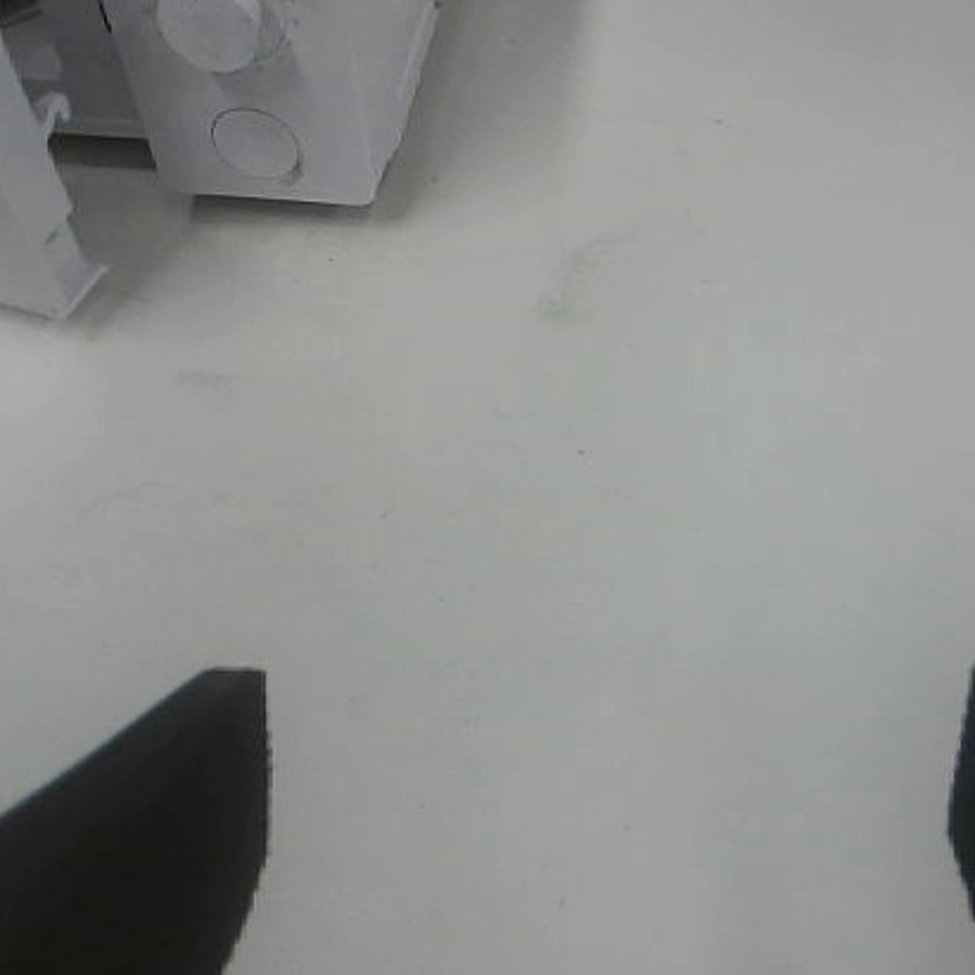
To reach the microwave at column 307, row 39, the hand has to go left.
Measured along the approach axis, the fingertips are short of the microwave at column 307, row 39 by 383 millimetres.
